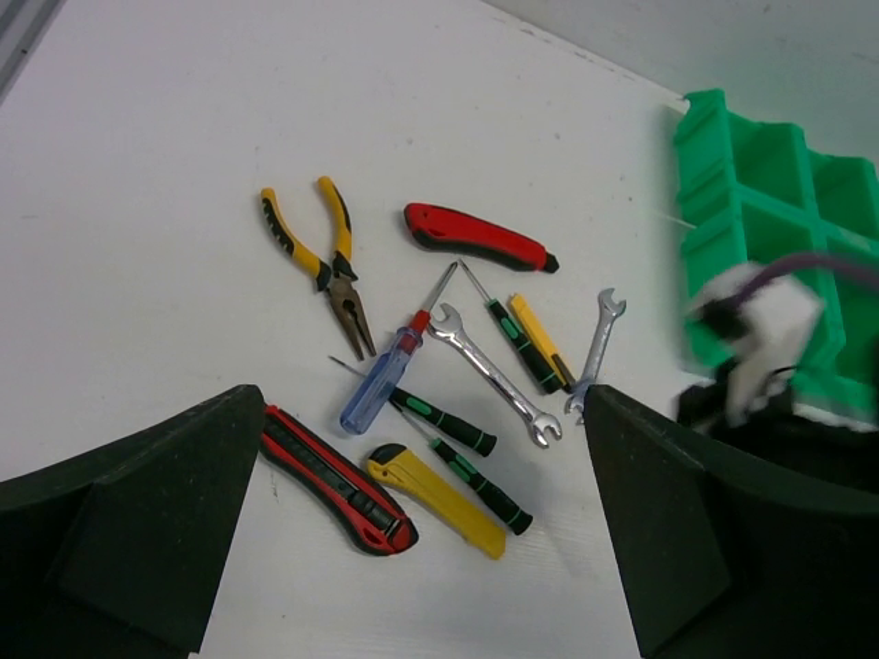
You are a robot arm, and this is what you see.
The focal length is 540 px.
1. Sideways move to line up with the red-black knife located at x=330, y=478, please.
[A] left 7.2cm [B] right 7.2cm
A
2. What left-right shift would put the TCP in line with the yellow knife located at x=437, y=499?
Right 0.2cm
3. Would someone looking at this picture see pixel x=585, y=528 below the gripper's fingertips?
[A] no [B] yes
B
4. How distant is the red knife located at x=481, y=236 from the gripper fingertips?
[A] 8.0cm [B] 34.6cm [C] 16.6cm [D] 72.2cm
B
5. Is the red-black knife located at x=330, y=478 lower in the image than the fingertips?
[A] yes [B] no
A
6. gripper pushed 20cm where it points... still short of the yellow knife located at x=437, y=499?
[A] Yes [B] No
B
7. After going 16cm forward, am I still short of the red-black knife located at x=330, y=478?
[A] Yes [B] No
B
